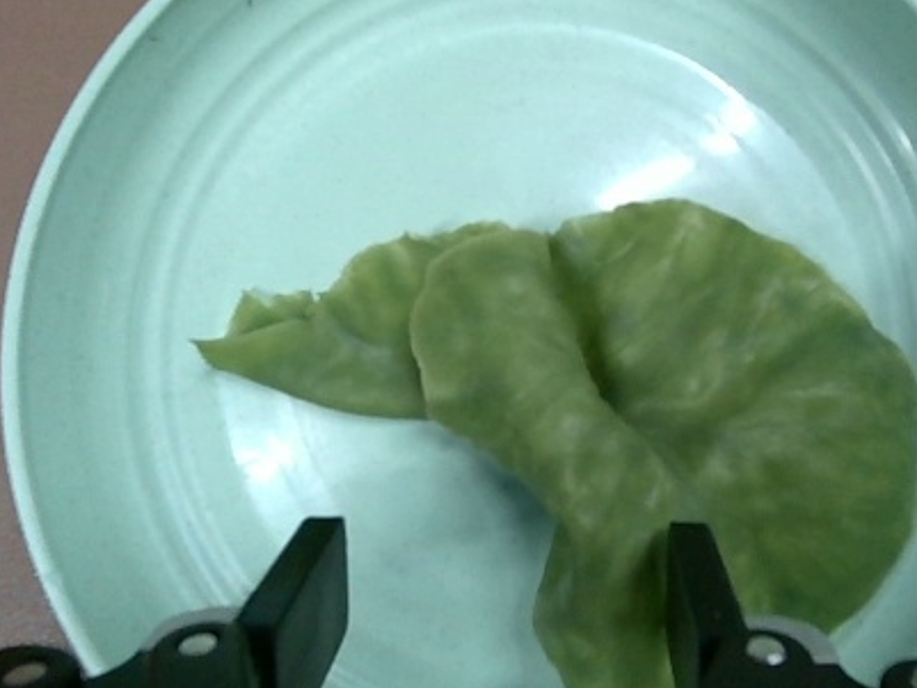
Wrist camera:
How far am I from the plate at <531, 28>, measured at the fingertips?
a: 9.7 inches
b: 2.0 inches
c: 4.5 inches
d: 0.9 inches
c
